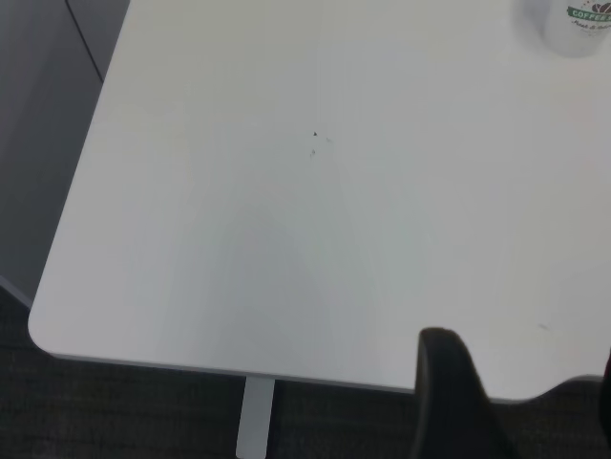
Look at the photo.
Prompt: Kindly provide the distance between the surface at x=122, y=380 and the surface at x=290, y=359. I need it in metres.
Response: 0.929

Prompt: Find the white leg and give the pixel.
Response: x=256, y=422

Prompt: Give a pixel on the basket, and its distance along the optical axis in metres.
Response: Basket not visible

